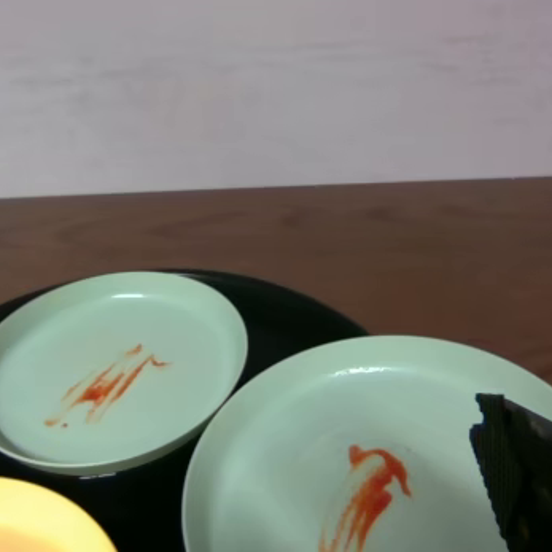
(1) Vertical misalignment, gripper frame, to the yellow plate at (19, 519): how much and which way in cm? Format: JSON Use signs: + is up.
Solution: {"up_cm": -15.1}
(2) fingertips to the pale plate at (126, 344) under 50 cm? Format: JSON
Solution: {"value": true}
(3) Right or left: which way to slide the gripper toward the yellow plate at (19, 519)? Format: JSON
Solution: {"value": "left"}
